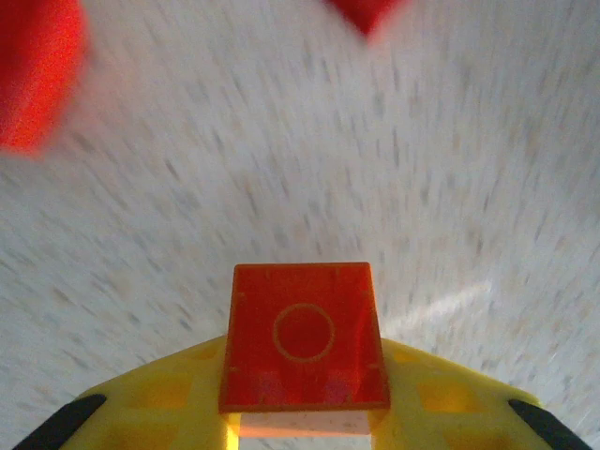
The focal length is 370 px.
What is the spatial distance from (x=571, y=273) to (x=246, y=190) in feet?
0.395

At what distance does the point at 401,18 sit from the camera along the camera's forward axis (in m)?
0.118

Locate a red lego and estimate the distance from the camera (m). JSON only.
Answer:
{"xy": [305, 337], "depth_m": 0.078}

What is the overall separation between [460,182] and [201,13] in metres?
0.102

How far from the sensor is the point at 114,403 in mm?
61

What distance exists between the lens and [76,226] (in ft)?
0.392

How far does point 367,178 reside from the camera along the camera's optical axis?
123 mm

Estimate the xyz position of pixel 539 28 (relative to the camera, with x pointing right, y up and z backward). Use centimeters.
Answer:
(8.0, 6.6, -12.1)

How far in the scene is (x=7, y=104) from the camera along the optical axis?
0.309 ft

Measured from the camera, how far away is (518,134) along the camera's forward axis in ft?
0.409

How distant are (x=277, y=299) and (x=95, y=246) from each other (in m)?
0.075

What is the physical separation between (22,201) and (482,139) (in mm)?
154

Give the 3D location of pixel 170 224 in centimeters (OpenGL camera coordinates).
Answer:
(-4.3, 0.0, -12.1)

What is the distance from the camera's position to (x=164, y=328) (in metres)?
0.125

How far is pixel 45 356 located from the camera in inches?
4.86
